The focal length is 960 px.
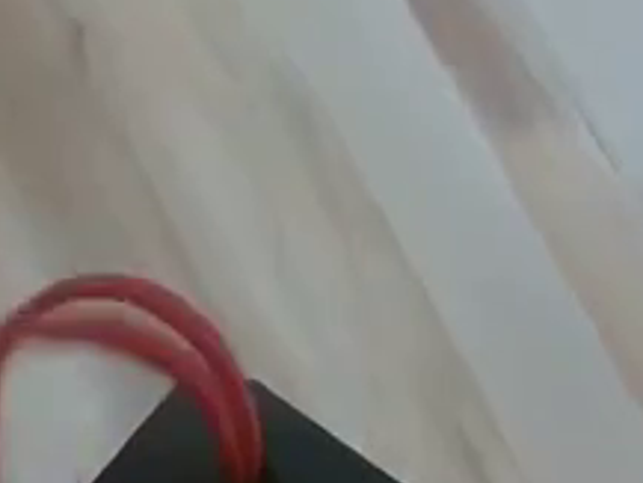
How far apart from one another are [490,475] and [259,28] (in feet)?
0.390

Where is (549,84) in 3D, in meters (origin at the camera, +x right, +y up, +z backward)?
(0.062, 0.044, -0.289)

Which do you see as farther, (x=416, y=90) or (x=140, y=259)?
(x=416, y=90)

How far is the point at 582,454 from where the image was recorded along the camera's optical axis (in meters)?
0.245

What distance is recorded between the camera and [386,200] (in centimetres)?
24.2

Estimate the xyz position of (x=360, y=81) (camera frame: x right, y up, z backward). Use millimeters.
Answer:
(9, 41, -252)

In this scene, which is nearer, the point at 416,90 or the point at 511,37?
the point at 416,90

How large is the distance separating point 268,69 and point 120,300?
74 millimetres

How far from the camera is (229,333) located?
206 mm

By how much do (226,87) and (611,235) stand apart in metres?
0.116

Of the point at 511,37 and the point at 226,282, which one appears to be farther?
the point at 511,37

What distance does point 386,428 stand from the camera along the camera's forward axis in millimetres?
218

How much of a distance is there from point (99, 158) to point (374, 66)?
3.32 inches

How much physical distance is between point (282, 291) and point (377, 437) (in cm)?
3.8

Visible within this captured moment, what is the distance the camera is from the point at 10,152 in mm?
194

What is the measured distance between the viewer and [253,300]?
0.696 ft

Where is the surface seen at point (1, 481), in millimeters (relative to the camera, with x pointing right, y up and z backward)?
(-59, -44, -170)

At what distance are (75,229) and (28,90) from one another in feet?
0.109

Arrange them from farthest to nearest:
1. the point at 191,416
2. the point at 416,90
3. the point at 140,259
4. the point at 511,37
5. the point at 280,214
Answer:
the point at 511,37 > the point at 416,90 > the point at 280,214 > the point at 140,259 > the point at 191,416

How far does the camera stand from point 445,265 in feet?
0.802

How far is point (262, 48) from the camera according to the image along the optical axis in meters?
0.239

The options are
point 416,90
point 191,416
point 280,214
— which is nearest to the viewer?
point 191,416

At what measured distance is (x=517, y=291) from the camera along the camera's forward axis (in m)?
0.253
